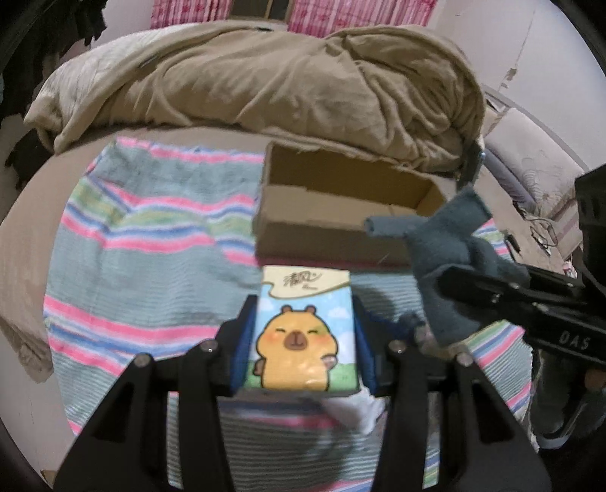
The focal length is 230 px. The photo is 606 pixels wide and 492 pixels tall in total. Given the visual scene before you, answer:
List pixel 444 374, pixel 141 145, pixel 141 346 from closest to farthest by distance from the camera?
pixel 444 374 < pixel 141 346 < pixel 141 145

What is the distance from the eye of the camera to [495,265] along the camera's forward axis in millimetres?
118

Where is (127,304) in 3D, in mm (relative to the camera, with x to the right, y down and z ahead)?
(-176, 60, 181)

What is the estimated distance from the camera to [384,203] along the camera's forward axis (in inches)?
13.43

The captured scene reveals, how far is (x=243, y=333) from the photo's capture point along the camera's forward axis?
0.283 ft

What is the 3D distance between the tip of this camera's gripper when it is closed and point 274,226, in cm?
8.6

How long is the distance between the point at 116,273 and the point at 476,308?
31.2 cm

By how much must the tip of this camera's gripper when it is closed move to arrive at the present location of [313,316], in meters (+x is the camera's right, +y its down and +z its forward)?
(0.006, -0.004, -0.033)

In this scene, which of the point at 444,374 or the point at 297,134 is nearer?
the point at 444,374

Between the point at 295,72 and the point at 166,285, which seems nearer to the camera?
the point at 166,285

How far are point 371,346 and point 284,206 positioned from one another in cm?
23.0

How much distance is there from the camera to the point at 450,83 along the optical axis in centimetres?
38.0

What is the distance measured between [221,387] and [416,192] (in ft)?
1.18

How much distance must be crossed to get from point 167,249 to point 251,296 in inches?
6.45

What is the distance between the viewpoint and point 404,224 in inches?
6.05

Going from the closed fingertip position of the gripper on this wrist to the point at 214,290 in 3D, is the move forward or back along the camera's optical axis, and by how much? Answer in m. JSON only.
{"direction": "forward", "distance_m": 0.062}

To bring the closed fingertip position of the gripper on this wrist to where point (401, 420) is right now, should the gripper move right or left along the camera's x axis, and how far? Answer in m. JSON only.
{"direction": "right", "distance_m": 0.027}

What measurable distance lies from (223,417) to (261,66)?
0.56m

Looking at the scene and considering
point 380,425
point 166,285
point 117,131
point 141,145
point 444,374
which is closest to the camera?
point 444,374

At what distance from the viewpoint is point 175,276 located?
0.666 feet

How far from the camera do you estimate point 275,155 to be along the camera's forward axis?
268 millimetres

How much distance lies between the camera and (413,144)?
1.649ft

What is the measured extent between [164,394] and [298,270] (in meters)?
0.09

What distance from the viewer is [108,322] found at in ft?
0.53

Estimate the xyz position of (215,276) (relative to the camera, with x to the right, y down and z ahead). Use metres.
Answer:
(-0.079, 0.028, 0.202)

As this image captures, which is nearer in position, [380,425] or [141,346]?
[380,425]

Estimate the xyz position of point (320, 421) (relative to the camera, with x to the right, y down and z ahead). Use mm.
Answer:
(15, 142, 146)
